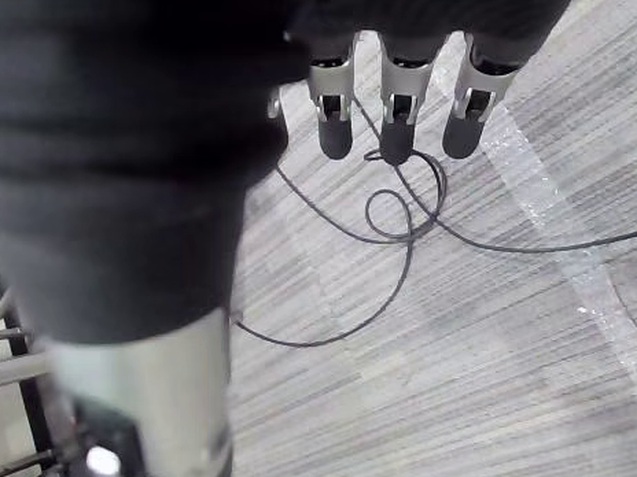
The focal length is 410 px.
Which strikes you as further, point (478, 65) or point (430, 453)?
point (430, 453)

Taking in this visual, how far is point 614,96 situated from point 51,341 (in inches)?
25.34

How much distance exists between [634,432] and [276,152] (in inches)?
26.22

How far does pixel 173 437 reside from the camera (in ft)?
0.24

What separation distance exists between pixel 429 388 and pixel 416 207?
299 mm

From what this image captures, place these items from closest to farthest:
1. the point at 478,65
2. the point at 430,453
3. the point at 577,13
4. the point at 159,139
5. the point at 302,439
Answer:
the point at 159,139 < the point at 478,65 < the point at 577,13 < the point at 430,453 < the point at 302,439

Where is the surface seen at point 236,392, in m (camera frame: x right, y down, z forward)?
(-0.182, 0.346, 0.941)

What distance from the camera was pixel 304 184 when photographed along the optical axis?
79.8 cm

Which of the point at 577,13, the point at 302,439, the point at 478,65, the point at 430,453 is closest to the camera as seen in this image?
the point at 478,65

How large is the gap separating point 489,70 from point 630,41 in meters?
0.55

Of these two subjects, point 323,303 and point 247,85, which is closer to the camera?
point 247,85

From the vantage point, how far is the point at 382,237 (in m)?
0.71

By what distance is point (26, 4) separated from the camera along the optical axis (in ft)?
0.14

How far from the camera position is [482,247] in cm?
61.3

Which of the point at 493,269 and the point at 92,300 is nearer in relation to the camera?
the point at 92,300

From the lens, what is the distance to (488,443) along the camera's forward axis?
0.62 m

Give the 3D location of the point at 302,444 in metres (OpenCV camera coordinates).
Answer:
(-0.031, 0.413, 0.834)

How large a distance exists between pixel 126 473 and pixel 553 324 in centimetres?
61.3

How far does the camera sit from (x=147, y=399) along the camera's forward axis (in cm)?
6.9

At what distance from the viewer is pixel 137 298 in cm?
6.1

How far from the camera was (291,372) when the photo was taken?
0.84m

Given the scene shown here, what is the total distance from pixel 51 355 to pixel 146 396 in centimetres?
1.6

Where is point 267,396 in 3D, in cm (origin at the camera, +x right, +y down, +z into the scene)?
(-10.8, 33.6, 88.7)
